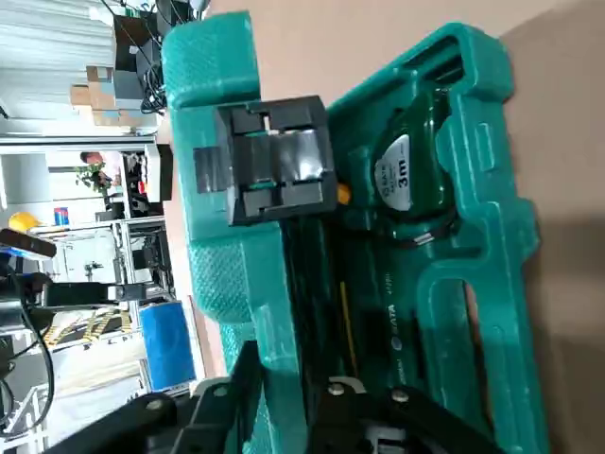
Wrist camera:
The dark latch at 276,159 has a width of 5.0 centimeters.
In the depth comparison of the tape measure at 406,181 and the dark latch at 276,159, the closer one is the dark latch.
